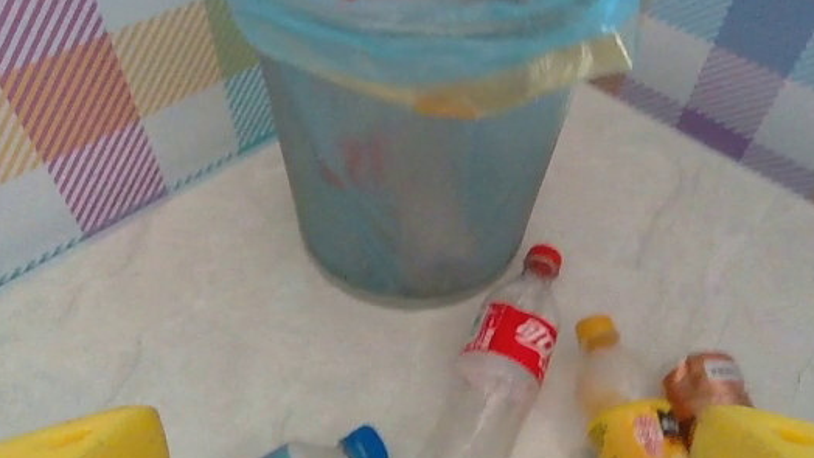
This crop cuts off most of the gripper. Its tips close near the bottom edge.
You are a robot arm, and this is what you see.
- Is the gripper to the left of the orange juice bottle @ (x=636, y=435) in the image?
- Yes.
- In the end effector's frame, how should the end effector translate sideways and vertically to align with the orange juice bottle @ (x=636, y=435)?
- Right: 13.7 cm, down: 23.4 cm.
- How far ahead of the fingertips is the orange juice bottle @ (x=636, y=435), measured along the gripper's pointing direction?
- 22.2 cm.
